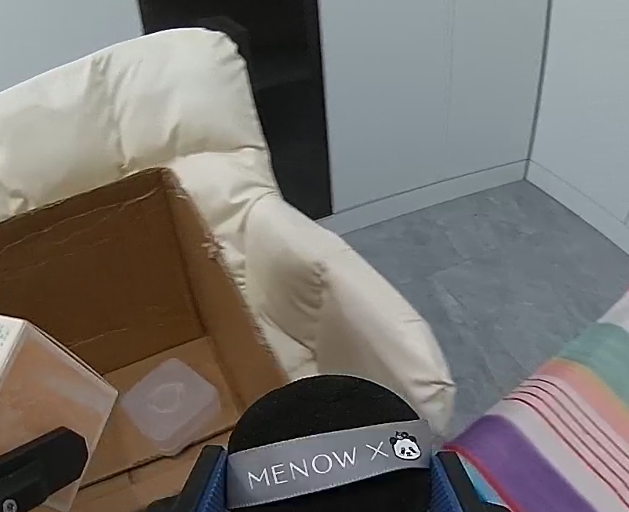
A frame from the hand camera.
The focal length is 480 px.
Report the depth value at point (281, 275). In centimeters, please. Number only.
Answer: 50
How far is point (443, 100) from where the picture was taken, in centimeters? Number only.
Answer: 126
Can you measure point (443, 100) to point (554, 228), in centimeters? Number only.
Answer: 51
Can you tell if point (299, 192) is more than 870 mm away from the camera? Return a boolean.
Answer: True
